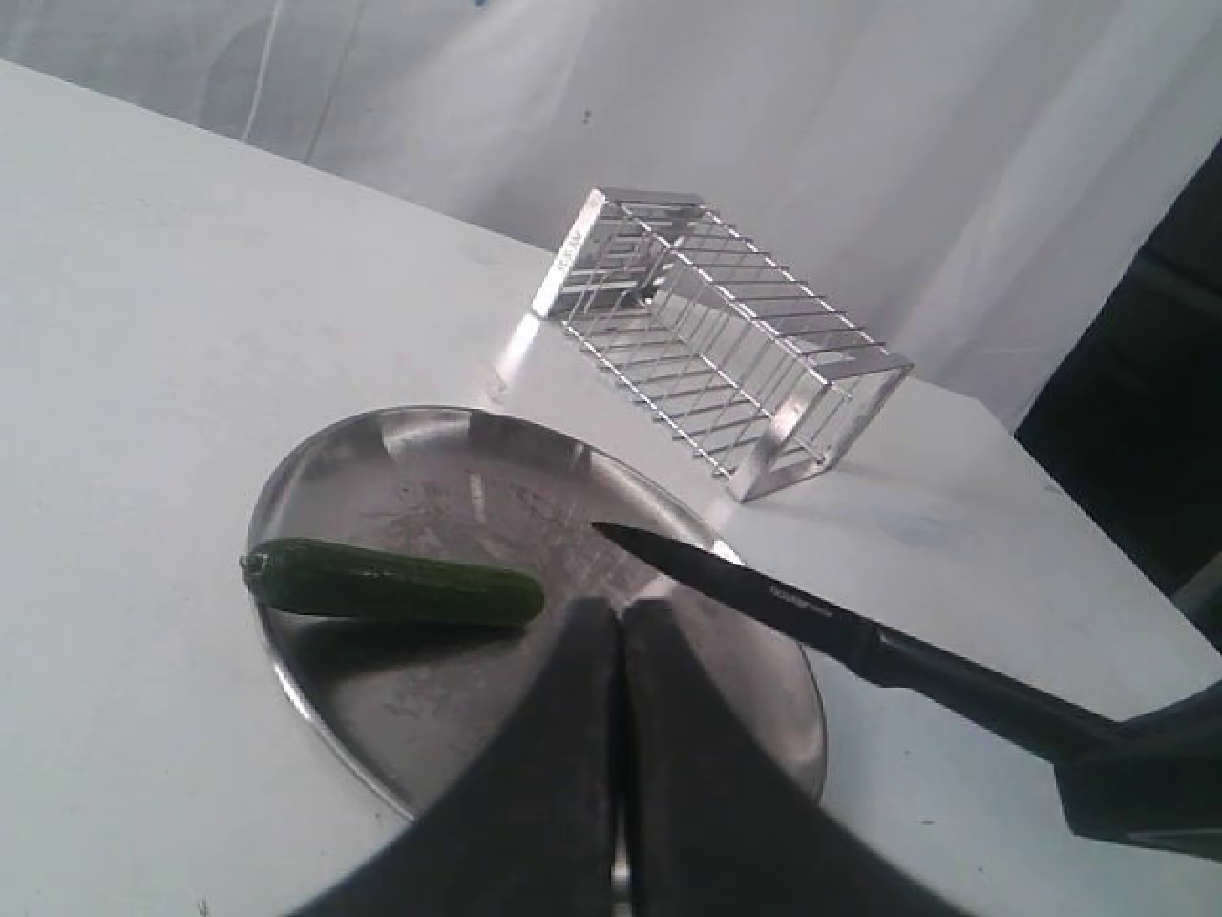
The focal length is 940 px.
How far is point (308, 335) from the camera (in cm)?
49.4
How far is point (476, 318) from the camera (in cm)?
61.5
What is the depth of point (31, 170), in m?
0.496
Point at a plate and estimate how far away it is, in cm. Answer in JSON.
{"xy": [426, 482], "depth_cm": 42.8}
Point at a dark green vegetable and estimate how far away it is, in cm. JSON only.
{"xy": [294, 574], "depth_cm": 31.3}
